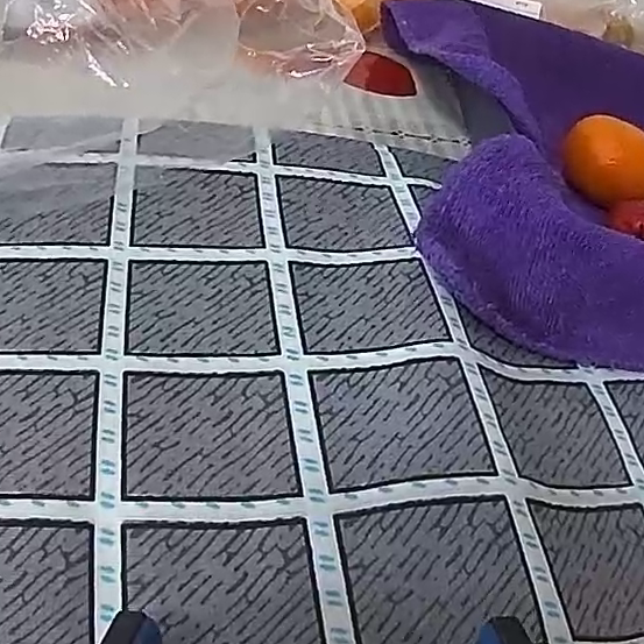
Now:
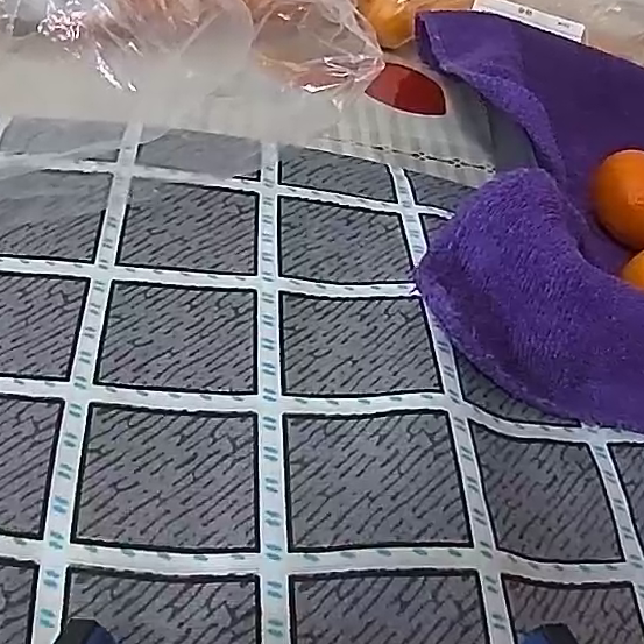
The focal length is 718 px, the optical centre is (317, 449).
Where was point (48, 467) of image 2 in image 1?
[91, 434]
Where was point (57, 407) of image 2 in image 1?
[93, 378]
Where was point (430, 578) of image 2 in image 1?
[463, 505]
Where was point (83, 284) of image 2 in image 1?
[101, 265]
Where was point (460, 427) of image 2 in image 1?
[472, 371]
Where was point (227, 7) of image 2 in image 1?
[210, 3]
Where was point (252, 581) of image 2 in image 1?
[299, 523]
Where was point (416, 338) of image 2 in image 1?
[421, 295]
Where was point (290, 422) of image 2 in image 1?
[315, 377]
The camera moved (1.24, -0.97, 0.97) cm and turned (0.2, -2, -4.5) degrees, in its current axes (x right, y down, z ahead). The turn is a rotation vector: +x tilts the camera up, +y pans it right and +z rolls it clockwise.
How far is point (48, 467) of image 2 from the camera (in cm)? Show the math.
Same point in image 1: (91, 434)
Lens distortion: too large to triangulate
Depth by eye ~ 13.7 cm
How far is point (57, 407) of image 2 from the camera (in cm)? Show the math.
Same point in image 1: (93, 378)
Lens distortion: too large to triangulate
Depth by eye ~ 14.6 cm
